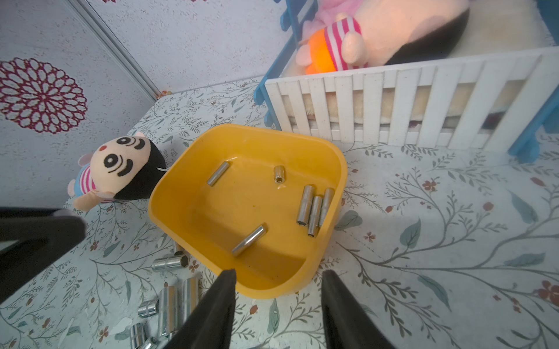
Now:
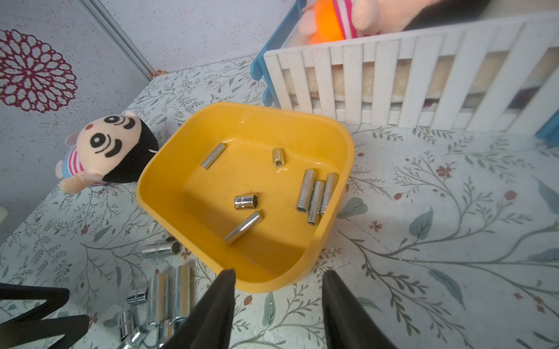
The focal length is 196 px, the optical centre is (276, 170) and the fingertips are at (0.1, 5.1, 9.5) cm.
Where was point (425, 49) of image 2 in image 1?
[406, 80]
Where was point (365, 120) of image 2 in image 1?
[358, 139]
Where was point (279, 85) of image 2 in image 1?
[279, 108]
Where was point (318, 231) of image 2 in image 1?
[316, 241]
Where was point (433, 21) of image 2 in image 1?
[411, 56]
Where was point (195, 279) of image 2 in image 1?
[203, 291]
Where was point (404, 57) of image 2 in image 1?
[388, 86]
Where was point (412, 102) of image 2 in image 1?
[398, 123]
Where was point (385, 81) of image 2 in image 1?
[373, 106]
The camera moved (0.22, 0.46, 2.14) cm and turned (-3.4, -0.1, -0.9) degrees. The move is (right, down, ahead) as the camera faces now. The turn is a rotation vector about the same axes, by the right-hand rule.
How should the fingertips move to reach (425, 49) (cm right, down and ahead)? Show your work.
Match in image 1: (406, 80)
Lens distortion: small
Without the rotation = (406, 80) rotated by (3.4, 0.1, 0.9) degrees = (412, 68)
Shift in y = 68 - 49 = 19 px
Pixels from centre = 68 - 170 = -102 px
Depth = (focal length * move down - pixels from centre * move ahead) / shift = (196 * 0.46 - (-102) * 2.14) / 19 = (90.16 - (-218.28)) / 19 = 308.44 / 19 = 16.2 cm
Right of the camera ≈ 12.4 cm
Down from the camera ≈ -9.4 cm
Offset = (right, down, depth) - fingertips = (12.4, -9.4, 16.2) - (0.1, 5.1, 9.5) = (12.3, -14.5, 6.7) cm
Would the fingertips close on that exact spot? no
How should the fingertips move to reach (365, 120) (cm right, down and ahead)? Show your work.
Match in image 1: (358, 139)
Lens distortion: small
Without the rotation = (358, 139) rotated by (3.4, 0.1, 0.9) degrees = (360, 128)
Shift in y = 128 - 120 = 8 px, too small to triangulate
Depth by eye ≈ 25.8 cm
Right of the camera ≈ 11.7 cm
Down from the camera ≈ -6.2 cm
Offset = (right, down, depth) - fingertips = (11.7, -6.2, 25.8) - (0.1, 5.1, 9.5) = (11.6, -11.3, 16.3) cm
Would the fingertips close on that exact spot? no
